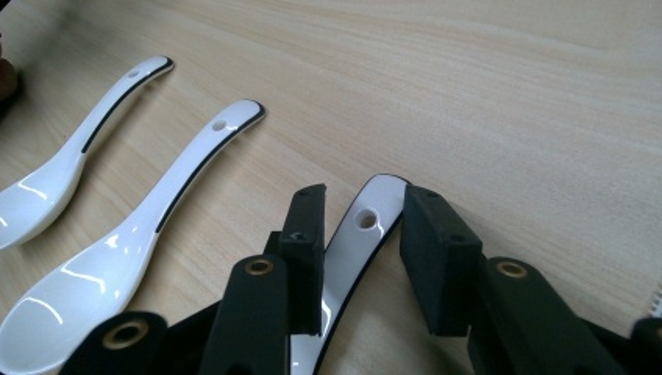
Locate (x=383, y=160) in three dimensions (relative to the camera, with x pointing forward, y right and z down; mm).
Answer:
(125, 19, -10)

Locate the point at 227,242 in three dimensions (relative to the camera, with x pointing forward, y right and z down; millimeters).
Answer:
(134, -41, 22)

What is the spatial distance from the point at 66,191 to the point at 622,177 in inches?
8.89

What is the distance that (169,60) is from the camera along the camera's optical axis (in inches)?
7.40

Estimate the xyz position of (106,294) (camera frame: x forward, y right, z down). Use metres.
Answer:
(0.129, -0.085, 0.041)

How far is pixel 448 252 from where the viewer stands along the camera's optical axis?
0.066 meters

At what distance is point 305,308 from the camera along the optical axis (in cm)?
7.4

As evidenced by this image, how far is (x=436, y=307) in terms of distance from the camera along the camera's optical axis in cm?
7.2

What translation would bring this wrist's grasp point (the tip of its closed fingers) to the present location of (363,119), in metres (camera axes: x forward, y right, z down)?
(0.022, 0.004, -0.033)

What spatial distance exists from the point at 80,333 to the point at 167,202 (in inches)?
2.19

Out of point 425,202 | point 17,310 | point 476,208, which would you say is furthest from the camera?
point 17,310

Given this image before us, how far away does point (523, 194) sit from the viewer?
104 mm

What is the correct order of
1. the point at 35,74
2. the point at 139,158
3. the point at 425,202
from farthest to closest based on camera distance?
the point at 35,74 > the point at 139,158 > the point at 425,202

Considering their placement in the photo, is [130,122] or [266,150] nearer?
[266,150]

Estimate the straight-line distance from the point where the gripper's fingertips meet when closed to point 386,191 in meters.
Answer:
0.011

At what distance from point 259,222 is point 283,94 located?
0.198ft

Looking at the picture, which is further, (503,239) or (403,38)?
(403,38)

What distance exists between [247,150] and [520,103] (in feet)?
0.352

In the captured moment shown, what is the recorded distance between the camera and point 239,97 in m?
0.163

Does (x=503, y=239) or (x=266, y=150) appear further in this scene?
(x=266, y=150)

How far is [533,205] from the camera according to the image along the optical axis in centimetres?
10.2

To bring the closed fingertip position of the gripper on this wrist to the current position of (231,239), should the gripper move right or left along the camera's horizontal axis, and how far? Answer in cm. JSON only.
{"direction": "left", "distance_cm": 4.8}

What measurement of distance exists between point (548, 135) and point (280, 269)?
0.096 m

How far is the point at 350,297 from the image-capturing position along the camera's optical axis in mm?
100

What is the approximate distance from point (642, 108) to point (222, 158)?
5.96 inches

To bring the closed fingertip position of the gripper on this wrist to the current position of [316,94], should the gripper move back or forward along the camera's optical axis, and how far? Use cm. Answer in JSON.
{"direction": "forward", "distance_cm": 3.5}

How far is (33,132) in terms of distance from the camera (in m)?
0.215
